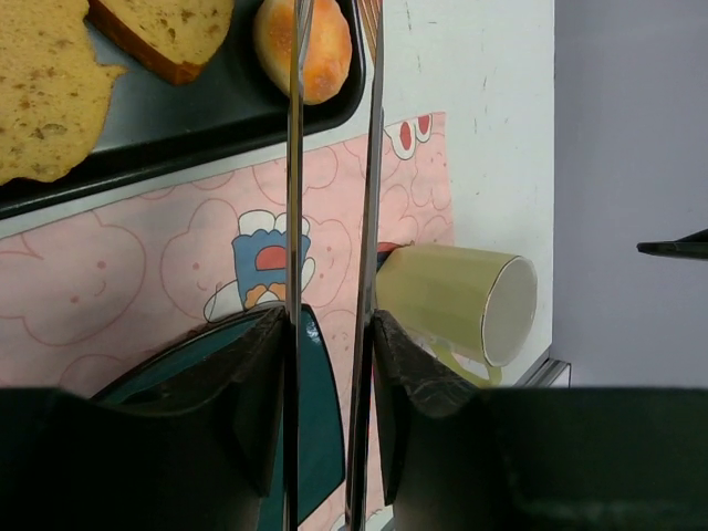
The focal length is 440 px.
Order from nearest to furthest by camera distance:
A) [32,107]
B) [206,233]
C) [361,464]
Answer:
[361,464]
[32,107]
[206,233]

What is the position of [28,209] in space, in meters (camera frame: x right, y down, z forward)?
(-0.135, -0.026, 0.182)

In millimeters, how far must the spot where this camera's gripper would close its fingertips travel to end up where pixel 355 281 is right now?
208

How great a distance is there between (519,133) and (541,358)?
0.40 m

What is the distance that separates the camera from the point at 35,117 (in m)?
0.18

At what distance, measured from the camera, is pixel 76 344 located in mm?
222

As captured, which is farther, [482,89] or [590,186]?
[590,186]

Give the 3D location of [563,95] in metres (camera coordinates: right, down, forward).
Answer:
(0.283, -0.226, 0.559)

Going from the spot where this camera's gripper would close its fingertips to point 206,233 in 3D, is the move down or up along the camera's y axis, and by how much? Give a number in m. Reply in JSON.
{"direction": "up", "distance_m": 0.038}

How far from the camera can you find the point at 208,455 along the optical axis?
7.1 centimetres

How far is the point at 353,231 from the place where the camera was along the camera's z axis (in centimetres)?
34.4

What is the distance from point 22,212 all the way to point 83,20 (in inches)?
3.36

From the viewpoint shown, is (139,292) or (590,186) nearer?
(139,292)

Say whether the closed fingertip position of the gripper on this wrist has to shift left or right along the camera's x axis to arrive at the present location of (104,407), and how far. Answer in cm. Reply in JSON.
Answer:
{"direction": "left", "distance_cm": 1.8}

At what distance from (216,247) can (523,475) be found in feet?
0.83

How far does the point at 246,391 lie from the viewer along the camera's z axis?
0.09 m

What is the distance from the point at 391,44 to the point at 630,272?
1.629ft

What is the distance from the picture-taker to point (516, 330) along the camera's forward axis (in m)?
0.33

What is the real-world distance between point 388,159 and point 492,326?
15.7 cm

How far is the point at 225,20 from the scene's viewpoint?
222 millimetres

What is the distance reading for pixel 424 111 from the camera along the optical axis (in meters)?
0.38

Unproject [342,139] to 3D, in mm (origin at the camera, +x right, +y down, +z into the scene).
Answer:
(-2, -96, 320)

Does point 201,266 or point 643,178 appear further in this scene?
point 643,178

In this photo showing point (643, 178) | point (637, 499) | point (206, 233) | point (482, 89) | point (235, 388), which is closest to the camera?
point (637, 499)

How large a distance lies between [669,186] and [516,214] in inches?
8.24

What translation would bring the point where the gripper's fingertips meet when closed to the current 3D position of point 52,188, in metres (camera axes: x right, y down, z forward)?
(-0.122, -0.052, 0.037)

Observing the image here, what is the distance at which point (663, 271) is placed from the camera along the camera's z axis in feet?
1.92
